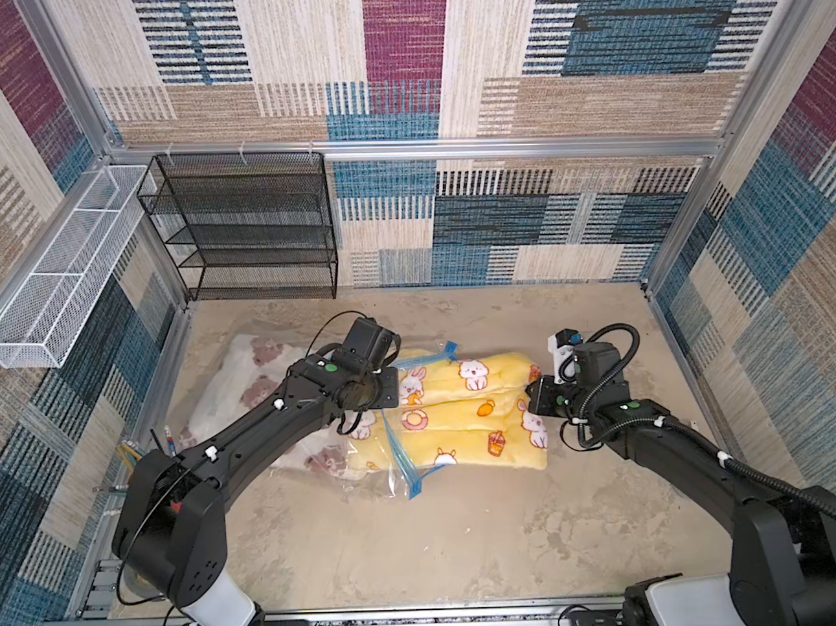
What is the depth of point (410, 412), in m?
0.921
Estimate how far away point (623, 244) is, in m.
1.177
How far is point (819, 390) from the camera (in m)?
0.774
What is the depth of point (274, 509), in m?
0.889
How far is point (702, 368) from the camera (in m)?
1.080
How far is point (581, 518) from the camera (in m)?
0.870
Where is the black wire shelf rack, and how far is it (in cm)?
(243, 227), 113.2 cm
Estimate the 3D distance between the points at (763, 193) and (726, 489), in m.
0.654
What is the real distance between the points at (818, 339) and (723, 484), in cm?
45.4
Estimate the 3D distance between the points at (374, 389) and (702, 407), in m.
0.775
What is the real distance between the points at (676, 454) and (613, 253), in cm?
75.2
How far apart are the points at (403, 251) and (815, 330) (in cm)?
79.2
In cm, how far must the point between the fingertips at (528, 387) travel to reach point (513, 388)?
3.0
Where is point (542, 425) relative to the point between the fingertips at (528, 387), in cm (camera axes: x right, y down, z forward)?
1.8, 6.6, -2.9
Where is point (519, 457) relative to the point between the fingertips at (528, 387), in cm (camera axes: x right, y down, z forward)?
-2.7, 12.1, -4.1
